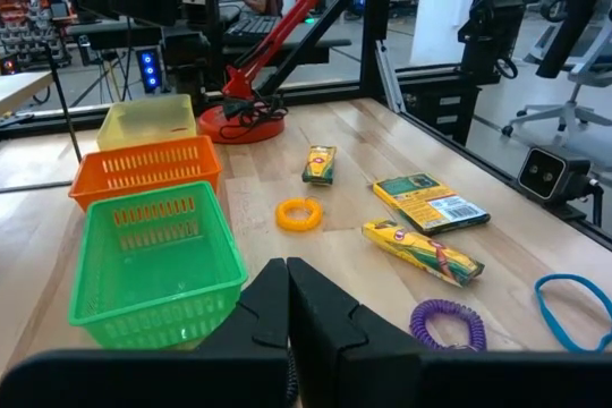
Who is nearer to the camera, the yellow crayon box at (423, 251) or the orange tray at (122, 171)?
The yellow crayon box.
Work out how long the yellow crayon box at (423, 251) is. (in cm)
9.6 cm.
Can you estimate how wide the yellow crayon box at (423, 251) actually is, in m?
0.025 m.
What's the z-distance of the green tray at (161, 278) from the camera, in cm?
32.7 cm.
